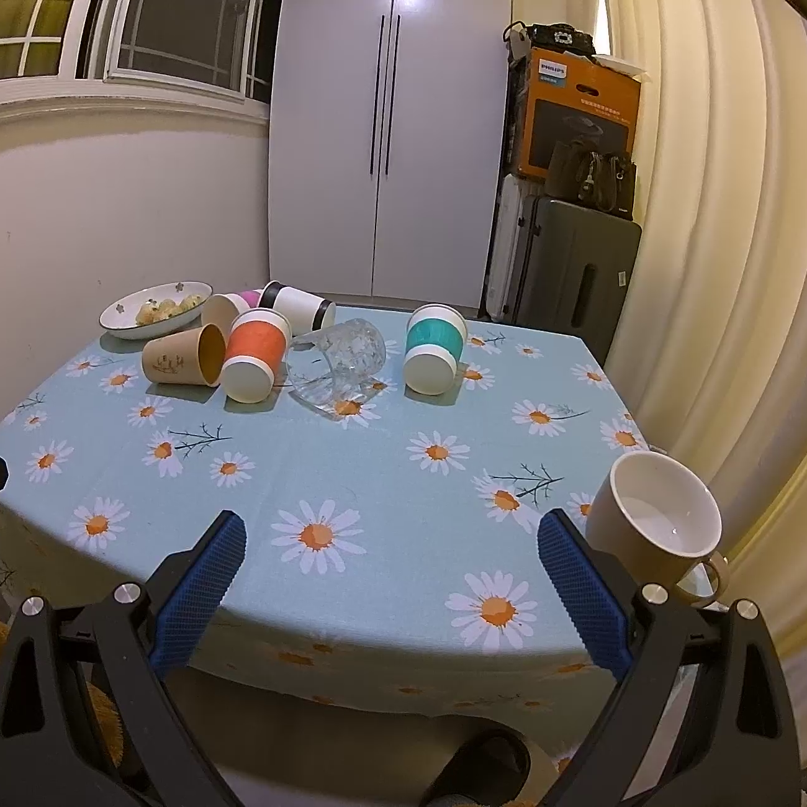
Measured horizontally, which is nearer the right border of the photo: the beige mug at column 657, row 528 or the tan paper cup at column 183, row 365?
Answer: The beige mug
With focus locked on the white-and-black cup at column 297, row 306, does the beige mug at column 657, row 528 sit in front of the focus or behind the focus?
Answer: In front of the focus
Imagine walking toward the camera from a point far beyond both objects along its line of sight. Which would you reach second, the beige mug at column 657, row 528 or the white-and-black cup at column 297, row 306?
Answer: The beige mug
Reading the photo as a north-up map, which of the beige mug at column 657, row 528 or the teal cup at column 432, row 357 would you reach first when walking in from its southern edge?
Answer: The beige mug
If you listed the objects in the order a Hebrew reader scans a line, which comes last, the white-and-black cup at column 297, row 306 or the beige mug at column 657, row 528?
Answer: The white-and-black cup
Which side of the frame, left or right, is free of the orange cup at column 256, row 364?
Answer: Right
